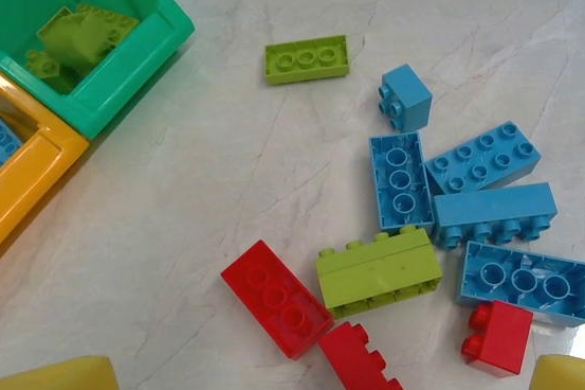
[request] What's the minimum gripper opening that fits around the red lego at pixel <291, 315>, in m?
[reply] About 0.031m.
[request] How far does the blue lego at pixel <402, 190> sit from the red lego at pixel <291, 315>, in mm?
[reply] About 98mm.
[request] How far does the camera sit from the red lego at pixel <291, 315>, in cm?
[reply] About 23.1cm.
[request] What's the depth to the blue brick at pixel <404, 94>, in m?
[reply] About 0.265m.
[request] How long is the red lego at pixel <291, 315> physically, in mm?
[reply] About 66mm.
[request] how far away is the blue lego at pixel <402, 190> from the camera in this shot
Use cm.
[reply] About 24.9cm.
